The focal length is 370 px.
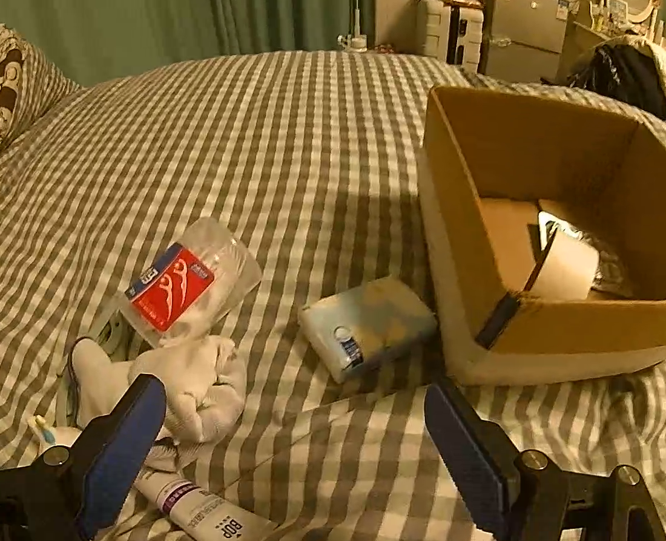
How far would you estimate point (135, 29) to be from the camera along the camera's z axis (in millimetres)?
1057

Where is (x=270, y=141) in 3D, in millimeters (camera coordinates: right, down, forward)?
(-64, -135, 372)

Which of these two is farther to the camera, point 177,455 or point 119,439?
point 177,455

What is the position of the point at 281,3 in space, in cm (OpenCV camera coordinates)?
(-24.4, -149.8, 169.1)

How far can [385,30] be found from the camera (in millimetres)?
1760

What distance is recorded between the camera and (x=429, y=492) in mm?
130

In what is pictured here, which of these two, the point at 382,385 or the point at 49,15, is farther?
the point at 49,15

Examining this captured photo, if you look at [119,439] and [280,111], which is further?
[280,111]

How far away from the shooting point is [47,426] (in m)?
0.185

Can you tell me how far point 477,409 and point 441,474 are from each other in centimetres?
6.3

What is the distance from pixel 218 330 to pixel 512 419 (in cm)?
19.7

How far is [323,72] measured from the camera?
1.537 ft

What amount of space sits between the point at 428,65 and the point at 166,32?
140.4 cm

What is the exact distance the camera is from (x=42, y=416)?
19.6cm

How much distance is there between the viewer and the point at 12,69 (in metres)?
0.350

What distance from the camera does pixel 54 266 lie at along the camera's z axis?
280 millimetres

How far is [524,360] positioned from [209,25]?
226.0 centimetres
